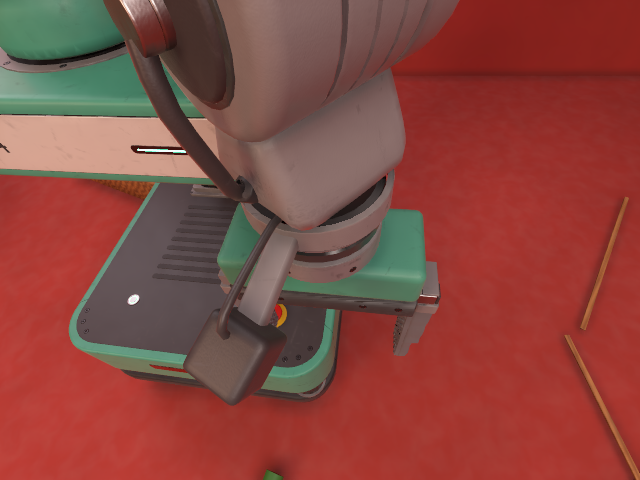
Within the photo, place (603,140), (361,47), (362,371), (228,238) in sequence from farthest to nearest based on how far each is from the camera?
(603,140)
(362,371)
(228,238)
(361,47)

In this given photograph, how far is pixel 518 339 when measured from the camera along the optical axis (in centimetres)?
74.3

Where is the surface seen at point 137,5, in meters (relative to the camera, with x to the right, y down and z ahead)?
(-0.036, -0.046, 0.064)

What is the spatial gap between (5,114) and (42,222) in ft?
3.520

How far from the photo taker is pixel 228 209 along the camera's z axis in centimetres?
70.1

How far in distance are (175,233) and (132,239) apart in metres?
0.089

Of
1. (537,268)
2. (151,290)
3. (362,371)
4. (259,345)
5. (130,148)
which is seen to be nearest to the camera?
(259,345)

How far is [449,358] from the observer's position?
0.729 metres

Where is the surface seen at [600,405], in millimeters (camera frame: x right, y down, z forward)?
(556, 328, 644)

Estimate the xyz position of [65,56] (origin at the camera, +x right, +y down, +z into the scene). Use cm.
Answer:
(-20.7, -14.9, 26.4)

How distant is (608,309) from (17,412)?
4.517ft

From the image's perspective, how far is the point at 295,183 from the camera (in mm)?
105

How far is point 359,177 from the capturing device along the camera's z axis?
0.394ft

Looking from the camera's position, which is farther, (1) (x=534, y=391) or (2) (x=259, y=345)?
(1) (x=534, y=391)

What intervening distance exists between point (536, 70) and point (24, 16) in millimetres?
1714

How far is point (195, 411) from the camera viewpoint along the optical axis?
2.297 ft

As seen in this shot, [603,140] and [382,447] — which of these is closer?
[382,447]

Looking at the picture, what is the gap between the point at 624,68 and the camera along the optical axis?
4.382ft

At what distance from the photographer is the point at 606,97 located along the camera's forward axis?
4.182 ft

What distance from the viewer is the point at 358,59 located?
7.7cm

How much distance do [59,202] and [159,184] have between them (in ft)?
2.107

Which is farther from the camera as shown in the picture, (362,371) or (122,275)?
(362,371)

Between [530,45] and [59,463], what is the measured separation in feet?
6.468
